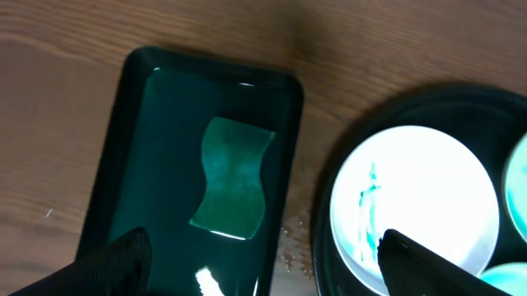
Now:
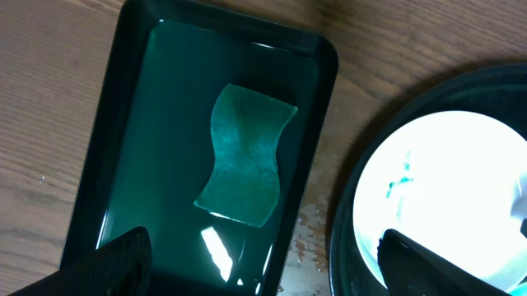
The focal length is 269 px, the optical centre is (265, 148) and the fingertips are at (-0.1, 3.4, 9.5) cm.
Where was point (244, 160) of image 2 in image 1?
[232, 181]
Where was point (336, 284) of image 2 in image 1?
[323, 287]
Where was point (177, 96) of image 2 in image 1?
[171, 130]
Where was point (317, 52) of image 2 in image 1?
[286, 86]
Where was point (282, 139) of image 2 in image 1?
[263, 161]
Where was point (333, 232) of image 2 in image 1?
[315, 240]
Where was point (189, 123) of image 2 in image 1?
[183, 153]
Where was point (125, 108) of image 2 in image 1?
[127, 143]
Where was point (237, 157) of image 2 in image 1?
[226, 178]
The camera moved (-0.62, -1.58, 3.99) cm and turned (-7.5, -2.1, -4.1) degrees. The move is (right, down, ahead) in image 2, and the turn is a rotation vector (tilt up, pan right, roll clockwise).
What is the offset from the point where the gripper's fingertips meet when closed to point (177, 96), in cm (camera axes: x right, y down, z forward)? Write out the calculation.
Match in image 1: (171, 130)
Lens distortion: small
Without the rotation = (171, 130) rotated by (7.5, 2.1, 4.1) degrees = (183, 88)
Shift in y = 88 − 96 = -8 px, too small to triangulate
Depth by eye ≈ 26.1 cm
Right of the camera = (x − centre x) × depth / focal length = (177 − 265) × 26.1 / 269 = -8.5 cm
Down from the camera = (y − centre y) × depth / focal length = (96 − 148) × 26.1 / 269 = -5.0 cm
Offset = (right, down, depth) − fingertips = (-8.5, -5.0, 26.1) − (-0.1, 3.4, 9.5) = (-8.4, -8.4, 16.6) cm
Between the fingers? no
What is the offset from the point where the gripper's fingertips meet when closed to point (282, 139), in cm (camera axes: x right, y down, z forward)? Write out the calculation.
Match in image 1: (263, 161)
Lens distortion: small
Without the rotation = (263, 161) rotated by (7.5, 2.1, 4.1) degrees = (273, 126)
Shift in y = 126 − 139 = -13 px
Pixels from centre = 126 − 148 = -22 px
Depth = (focal length × move down − pixels from centre × move ahead) / shift = (269 × (-1.58) − (-22) × 3.99) / (-13) = (-425.02 − (-87.78)) / (-13) = -337.24 / (-13) = 25.9 cm
Right of the camera = (x − centre x) × depth / focal length = (282 − 265) × 25.9 / 269 = 1.6 cm
Down from the camera = (y − centre y) × depth / focal length = (139 − 148) × 25.9 / 269 = -0.9 cm
Offset = (right, down, depth) − fingertips = (1.6, -0.9, 25.9) − (-0.1, 3.4, 9.5) = (1.7, -4.3, 16.4) cm
Between the fingers? no
